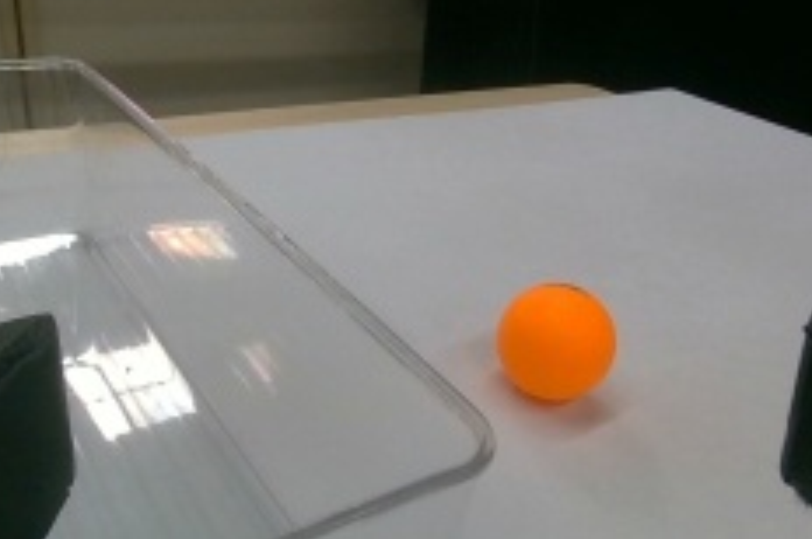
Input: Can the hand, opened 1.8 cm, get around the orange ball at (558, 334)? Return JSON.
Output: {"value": false}
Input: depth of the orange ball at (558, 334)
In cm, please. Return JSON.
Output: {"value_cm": 24.7}
